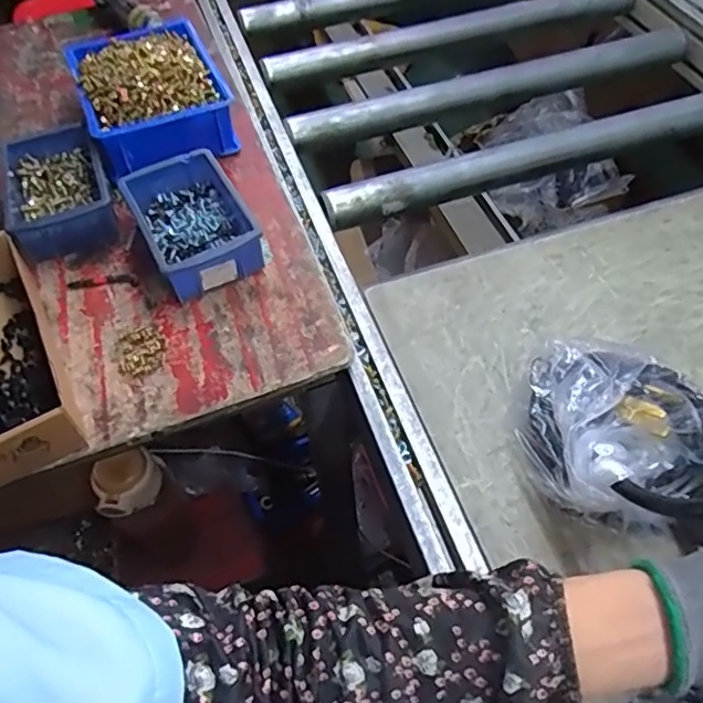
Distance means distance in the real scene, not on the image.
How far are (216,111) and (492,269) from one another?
331 mm

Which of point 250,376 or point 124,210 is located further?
point 124,210

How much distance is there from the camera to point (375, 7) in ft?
3.374

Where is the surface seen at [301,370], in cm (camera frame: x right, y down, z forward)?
(-4.2, 1.5, 52.4)

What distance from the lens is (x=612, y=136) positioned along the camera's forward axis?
74.3 cm

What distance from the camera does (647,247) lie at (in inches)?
24.36

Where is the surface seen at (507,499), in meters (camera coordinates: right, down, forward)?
(0.119, 0.112, 0.482)

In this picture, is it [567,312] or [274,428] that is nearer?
[567,312]

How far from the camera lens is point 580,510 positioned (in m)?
0.445

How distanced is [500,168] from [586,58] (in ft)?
0.900

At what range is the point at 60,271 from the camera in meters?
0.604

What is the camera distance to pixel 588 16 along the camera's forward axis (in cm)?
96.5

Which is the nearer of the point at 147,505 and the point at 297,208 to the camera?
the point at 297,208

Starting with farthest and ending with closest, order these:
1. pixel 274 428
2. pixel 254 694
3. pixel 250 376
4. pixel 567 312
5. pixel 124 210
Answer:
pixel 274 428 → pixel 124 210 → pixel 567 312 → pixel 250 376 → pixel 254 694

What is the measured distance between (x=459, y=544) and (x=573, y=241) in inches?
13.17

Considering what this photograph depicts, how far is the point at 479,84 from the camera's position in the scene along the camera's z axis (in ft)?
2.654

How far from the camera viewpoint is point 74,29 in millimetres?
881

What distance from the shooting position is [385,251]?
4.055 feet

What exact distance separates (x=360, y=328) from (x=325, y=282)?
5.7 centimetres

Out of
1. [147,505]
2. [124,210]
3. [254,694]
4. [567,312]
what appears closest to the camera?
[254,694]

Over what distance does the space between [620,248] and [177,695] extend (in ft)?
1.795

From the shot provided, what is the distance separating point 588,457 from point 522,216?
2.786 ft

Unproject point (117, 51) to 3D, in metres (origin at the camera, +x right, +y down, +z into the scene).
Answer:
(-0.258, -0.331, 0.675)
